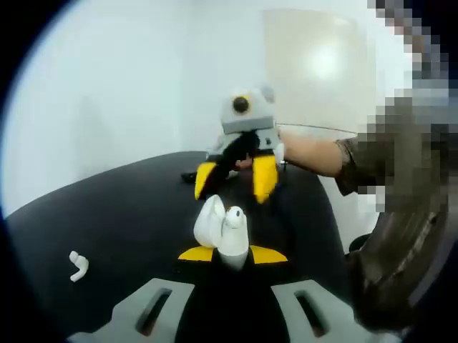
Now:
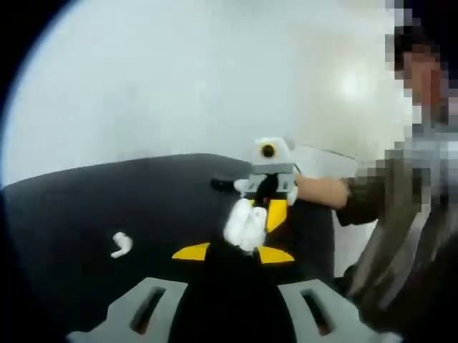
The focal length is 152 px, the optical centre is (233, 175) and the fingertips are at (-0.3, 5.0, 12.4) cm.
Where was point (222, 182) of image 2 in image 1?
[193, 174]
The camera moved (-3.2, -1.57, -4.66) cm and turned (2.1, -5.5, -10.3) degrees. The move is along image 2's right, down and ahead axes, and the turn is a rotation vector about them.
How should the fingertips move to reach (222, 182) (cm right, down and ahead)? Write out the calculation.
Same point in image 1: (193, 174)
Lens distortion: too large to triangulate
Depth by eye ≈ 37.0 cm
Right of the camera = (x - centre x) · depth / focal length = (222 - 233) · 37.0 / 152 = -2.7 cm
Down from the camera = (y - centre y) · depth / focal length = (182 - 175) · 37.0 / 152 = 1.7 cm
From the fingertips = (right, down, depth) - fingertips = (-2.7, 1.7, 37.0) - (-0.3, 5.0, 12.4) = (-2.4, -3.3, 24.6) cm
Between the fingers? no
